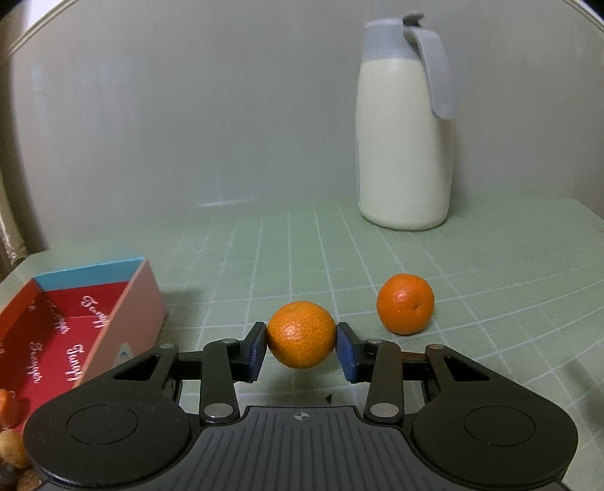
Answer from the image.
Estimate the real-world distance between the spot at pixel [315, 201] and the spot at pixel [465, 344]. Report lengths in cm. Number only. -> 33
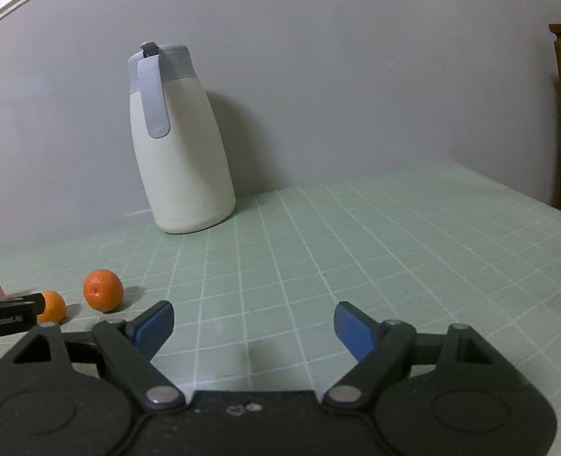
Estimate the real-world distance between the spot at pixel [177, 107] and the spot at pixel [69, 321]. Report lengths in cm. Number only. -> 28
